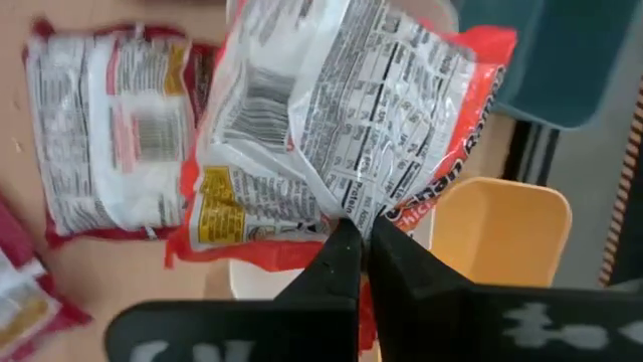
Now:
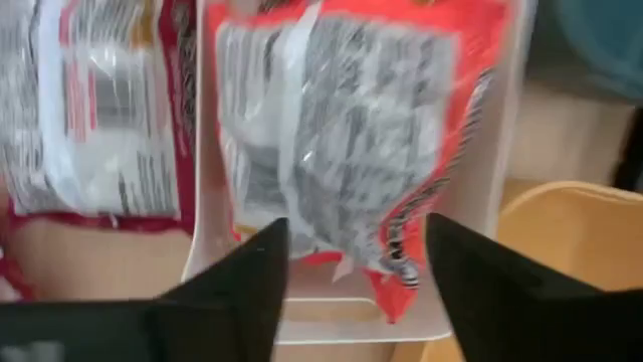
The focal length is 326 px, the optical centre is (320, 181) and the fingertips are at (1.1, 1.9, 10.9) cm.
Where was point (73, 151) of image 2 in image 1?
[121, 180]
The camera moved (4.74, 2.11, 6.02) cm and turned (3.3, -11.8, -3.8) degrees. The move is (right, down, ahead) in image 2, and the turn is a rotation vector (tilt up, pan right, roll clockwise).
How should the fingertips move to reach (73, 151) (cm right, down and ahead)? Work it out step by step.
In image 1: (121, 180)
Lens distortion: small
Without the rotation = (121, 180) rotated by (-3.3, 11.8, 3.8) degrees = (204, 188)
Shift in x = 204 - 73 = 131 px
Pixels from centre = 204 - 320 = -116 px
Depth = (focal length * move right - pixels from centre * move ahead) / shift = (326 * 4.74 - (-116) * 6.02) / 131 = (1545.24 - (-698.32)) / 131 = 2243.56 / 131 = 17.1 cm
Right of the camera: about -13.1 cm
Down from the camera: about -1.6 cm
Offset = (right, down, depth) - fingertips = (-13.1, -1.6, 17.1) - (1.1, 1.9, 10.9) = (-14.2, -3.5, 6.2) cm
Between the fingers? no
